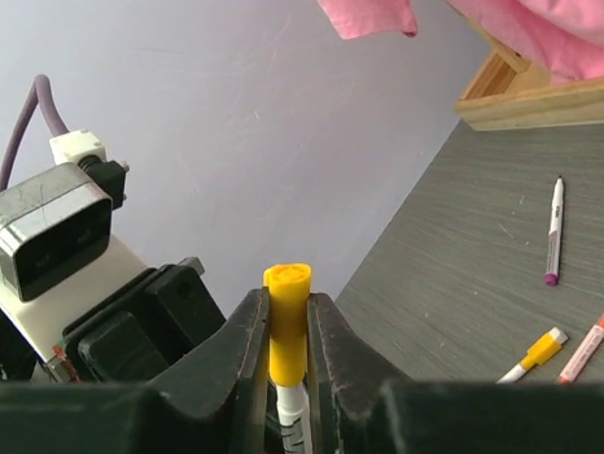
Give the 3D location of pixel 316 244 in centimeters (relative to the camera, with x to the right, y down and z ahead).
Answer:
(2.4, 2.9, 82.8)

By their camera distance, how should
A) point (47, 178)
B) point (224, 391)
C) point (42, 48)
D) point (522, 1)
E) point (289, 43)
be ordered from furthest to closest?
point (289, 43) → point (42, 48) → point (522, 1) → point (47, 178) → point (224, 391)

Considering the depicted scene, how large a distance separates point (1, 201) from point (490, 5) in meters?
0.483

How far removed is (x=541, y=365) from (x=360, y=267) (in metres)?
0.386

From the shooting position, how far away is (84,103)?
0.704 meters

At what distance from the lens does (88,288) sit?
0.213 meters

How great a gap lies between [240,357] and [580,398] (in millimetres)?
68

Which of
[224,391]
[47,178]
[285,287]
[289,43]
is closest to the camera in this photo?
[224,391]

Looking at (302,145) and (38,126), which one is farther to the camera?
(302,145)

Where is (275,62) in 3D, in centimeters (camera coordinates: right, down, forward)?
(-4.0, -24.3, 76.2)

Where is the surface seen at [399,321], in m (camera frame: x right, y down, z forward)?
(0.120, 0.115, 0.622)

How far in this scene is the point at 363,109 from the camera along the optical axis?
31.82 inches

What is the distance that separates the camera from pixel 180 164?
0.755 meters

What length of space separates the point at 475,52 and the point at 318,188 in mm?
340

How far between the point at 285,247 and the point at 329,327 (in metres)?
0.707

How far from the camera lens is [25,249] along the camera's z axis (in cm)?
17.1

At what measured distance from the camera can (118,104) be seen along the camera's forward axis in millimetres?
717

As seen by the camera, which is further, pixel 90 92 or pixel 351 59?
pixel 351 59

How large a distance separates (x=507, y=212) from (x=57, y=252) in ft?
1.646

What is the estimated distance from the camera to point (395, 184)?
2.764 ft

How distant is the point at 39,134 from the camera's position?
0.690m

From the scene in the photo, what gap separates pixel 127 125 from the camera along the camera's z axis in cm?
72.5

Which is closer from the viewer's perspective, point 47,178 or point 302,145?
point 47,178
